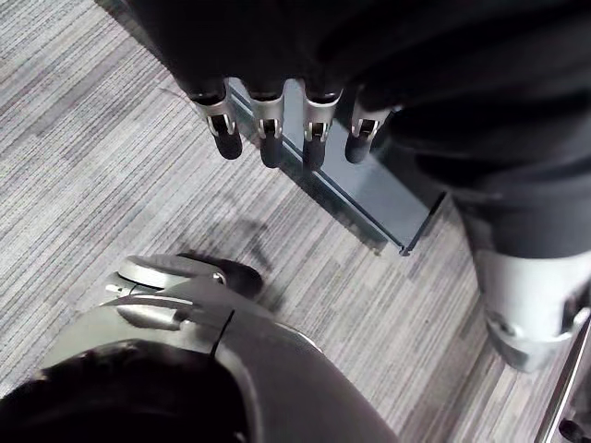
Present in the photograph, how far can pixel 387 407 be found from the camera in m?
0.62

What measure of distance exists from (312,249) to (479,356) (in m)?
0.51

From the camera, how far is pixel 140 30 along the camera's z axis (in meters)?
0.52

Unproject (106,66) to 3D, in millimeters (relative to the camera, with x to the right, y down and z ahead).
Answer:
(-355, -293, 504)

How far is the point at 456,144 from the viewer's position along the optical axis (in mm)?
64

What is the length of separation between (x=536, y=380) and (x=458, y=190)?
1004mm

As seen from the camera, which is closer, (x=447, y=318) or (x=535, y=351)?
(x=535, y=351)

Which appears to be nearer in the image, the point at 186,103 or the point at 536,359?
the point at 536,359

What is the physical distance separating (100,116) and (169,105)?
0.12 meters

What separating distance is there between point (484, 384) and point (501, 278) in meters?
0.82

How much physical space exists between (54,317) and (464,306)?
33.05 inches

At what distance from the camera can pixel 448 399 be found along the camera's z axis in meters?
0.67

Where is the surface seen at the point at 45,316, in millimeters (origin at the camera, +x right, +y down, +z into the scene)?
(-429, 143, 464)

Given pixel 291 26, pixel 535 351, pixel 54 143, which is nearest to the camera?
pixel 291 26

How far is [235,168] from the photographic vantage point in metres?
0.56

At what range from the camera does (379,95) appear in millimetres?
68

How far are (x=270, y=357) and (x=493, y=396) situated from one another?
0.83 meters

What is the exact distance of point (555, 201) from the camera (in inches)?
2.50

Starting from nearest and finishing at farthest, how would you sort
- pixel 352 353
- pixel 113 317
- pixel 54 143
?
pixel 113 317
pixel 54 143
pixel 352 353

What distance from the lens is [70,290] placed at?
474 mm

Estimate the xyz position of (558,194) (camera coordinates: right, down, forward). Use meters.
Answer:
(0.056, -0.008, 0.062)

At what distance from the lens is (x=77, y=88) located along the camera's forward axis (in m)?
0.49

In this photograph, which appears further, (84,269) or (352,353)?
(352,353)
